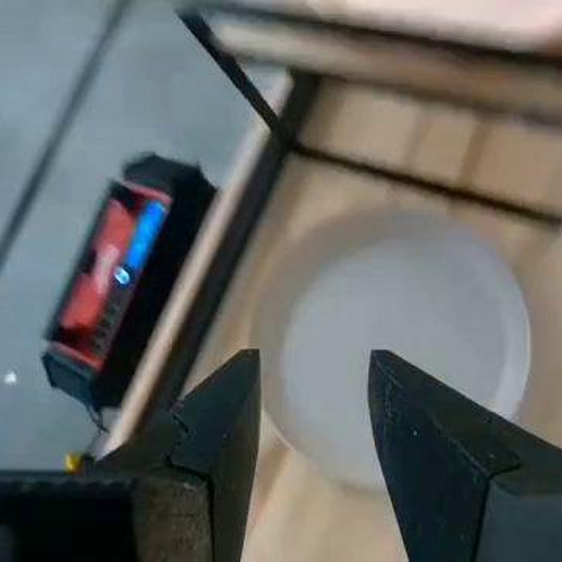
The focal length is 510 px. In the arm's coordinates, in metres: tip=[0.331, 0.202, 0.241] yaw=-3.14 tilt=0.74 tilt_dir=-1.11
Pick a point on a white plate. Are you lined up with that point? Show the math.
White plate: at (394, 283)
Spot straight below the gripper: (437, 419)
Gap right in the image ≈ -0.021 m
Gap up in the image ≈ 0.094 m
Image right, in the arm's axes = (cos(yaw), sin(yaw)) = (cos(-3.14), sin(-3.14)) = (-1.000, -0.002)
Image up, in the arm's axes = (-sin(yaw), cos(yaw)) = (0.002, -1.000)
Move = gap right × image right + gap up × image up = -0.021 × (-1.000, -0.002) + 0.094 × (0.002, -1.000) = (0.021, -0.094) m
Goal = tip + move = (0.331, 0.202) + (0.021, -0.094) = (0.352, 0.108) m
Length of the move = √(0.021² + (-0.094)²) = 0.096 m
Lined up (within 0.02 m)? 0.096 ≥ 0.02, so no
